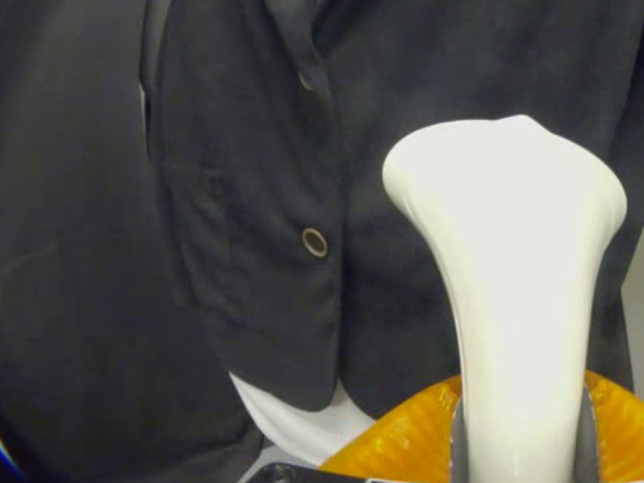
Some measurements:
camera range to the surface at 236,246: 33.9 centimeters
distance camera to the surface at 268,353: 36.4 centimeters
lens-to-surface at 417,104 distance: 23.7 centimeters
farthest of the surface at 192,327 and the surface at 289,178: the surface at 192,327
